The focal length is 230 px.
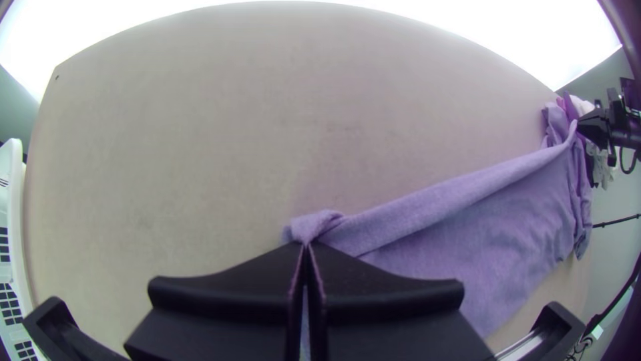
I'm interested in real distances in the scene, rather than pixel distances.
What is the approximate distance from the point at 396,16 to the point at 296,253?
0.251 metres

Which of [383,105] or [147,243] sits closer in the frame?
[147,243]

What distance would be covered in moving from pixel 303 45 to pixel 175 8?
141mm

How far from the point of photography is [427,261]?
0.135 metres

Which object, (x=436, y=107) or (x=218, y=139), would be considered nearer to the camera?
(x=218, y=139)

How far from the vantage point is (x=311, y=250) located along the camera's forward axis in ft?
0.294

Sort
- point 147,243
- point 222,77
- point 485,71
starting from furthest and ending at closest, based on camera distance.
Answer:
point 485,71 → point 222,77 → point 147,243

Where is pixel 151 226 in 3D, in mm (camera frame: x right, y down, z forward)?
(-93, 25, 117)

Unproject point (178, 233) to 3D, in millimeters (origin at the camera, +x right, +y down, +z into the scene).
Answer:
(-74, 28, 119)

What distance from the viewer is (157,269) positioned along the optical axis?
11.2 centimetres

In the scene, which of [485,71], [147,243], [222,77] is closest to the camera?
[147,243]

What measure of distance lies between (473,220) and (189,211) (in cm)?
20.3

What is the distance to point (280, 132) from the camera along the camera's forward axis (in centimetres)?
13.9

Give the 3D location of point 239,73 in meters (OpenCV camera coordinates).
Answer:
(-0.045, -0.078, 0.143)

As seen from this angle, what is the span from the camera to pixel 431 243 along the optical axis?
0.137m

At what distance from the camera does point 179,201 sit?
0.122 meters

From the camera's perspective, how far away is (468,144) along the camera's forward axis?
0.163m

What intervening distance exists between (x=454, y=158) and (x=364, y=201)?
92 mm

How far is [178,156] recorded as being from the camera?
0.127 metres

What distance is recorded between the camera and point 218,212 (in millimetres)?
125

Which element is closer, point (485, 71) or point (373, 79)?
point (373, 79)

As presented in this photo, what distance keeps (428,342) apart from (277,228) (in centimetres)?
10.4

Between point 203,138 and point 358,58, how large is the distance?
0.429ft
